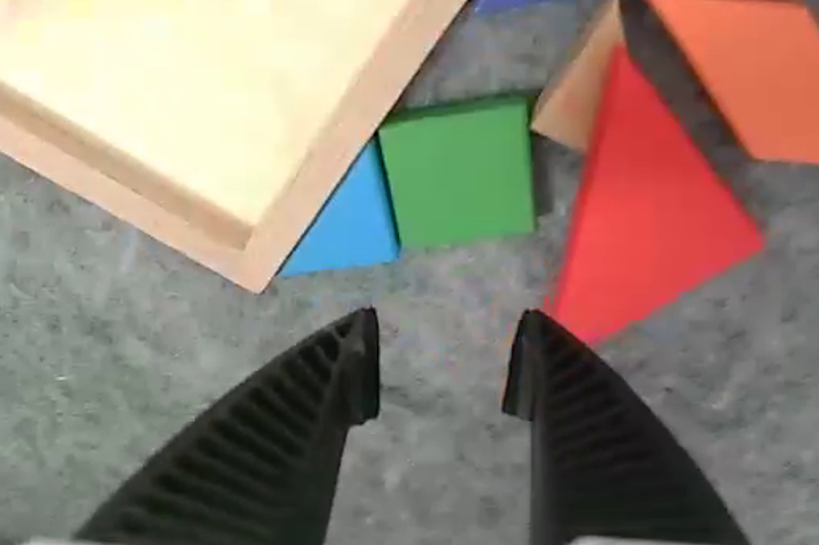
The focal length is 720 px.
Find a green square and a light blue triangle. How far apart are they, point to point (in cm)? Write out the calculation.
Green square: at (463, 173), depth ≈ 17.7 cm
Light blue triangle: at (344, 227), depth ≈ 18.7 cm
Difference in the image plane ≈ 3.3 cm
Depth difference = 18.7 - 17.7 = 1.0 cm
Distance = √(difference in the image plane² + depth difference²) = √(3.3² + 1.0²) = 3.4 cm
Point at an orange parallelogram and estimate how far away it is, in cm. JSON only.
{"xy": [765, 78], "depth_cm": 16.1}
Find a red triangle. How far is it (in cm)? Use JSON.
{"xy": [636, 209], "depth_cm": 17.6}
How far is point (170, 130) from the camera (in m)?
0.182
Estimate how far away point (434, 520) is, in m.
0.247
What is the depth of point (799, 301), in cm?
20.1
